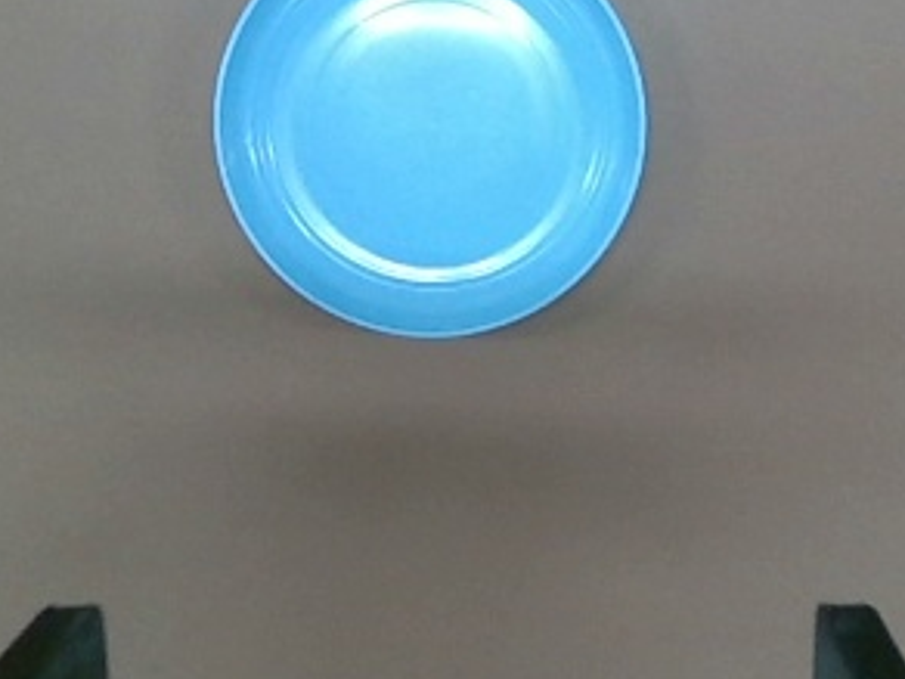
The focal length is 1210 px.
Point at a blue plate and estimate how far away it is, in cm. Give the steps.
Location: (429, 103)
Edges: (215, 122), (643, 122)
Size in pixels = 643 - 215 = 428 px
Real size ≈ 19.6 cm
Distance = focal length × real size / size in pixels = 1210 × 19.6 / 428 = 55.4 cm
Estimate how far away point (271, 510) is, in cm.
59.1
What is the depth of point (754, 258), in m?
0.59
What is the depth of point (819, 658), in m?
0.15
